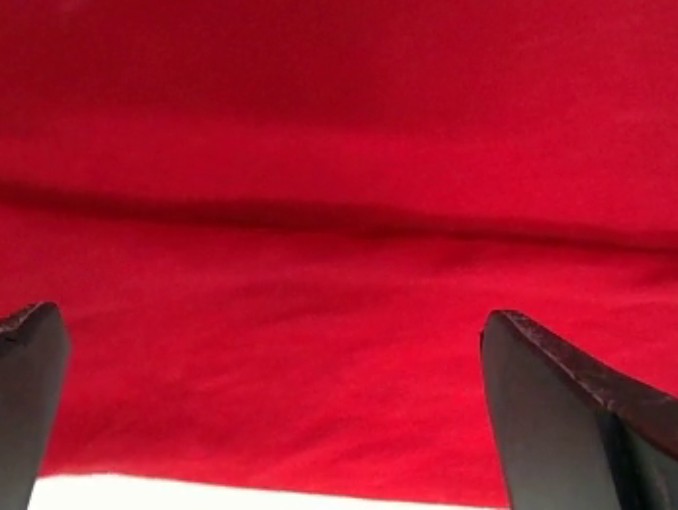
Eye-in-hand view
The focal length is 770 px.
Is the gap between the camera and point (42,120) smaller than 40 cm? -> yes
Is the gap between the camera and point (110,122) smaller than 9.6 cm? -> no
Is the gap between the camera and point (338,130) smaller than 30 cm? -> yes
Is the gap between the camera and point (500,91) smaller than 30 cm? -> yes
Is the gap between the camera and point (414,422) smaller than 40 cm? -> yes
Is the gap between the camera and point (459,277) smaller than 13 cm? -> no
